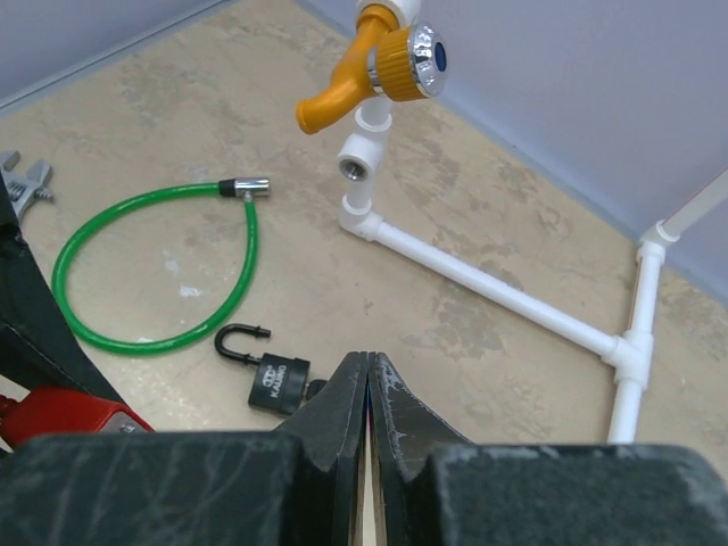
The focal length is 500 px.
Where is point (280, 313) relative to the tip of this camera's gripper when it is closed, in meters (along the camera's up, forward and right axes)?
(-0.015, 0.383, -0.090)

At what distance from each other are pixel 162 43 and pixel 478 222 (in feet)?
1.647

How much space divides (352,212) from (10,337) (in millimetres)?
450

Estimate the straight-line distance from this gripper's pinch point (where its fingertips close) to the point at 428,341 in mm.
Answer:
406

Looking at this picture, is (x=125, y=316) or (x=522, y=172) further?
(x=522, y=172)

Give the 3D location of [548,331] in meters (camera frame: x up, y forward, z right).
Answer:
(-0.069, 0.576, 0.218)

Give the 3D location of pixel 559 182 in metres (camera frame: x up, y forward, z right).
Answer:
(0.129, 0.699, 0.279)

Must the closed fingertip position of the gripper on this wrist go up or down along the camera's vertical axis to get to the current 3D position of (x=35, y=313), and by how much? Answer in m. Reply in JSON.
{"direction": "up", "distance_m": 0.018}

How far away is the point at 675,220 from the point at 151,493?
0.705 meters

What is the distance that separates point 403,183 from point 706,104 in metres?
0.355

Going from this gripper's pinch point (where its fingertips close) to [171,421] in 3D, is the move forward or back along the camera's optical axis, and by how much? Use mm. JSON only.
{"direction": "forward", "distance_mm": 313}

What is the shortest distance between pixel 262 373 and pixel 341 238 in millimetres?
194

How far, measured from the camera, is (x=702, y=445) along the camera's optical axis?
539 millimetres

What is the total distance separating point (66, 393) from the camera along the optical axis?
0.129 m

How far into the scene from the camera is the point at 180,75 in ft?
2.195

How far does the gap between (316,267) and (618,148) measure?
423 millimetres

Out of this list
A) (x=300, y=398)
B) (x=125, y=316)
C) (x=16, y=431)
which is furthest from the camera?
(x=125, y=316)

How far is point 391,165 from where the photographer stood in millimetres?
659

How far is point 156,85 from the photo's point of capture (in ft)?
2.142

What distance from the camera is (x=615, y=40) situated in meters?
0.558

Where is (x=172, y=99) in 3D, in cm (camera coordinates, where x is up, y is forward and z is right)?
(22.5, 64.8, -24.9)

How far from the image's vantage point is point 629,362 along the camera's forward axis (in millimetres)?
541

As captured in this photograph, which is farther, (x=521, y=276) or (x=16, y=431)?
(x=521, y=276)

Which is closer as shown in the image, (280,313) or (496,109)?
(280,313)

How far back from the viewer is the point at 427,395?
51.4 centimetres

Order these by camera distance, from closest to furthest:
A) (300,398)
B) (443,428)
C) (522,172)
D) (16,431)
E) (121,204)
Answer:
(443,428) → (16,431) → (300,398) → (121,204) → (522,172)

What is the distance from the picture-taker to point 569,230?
65.9 centimetres
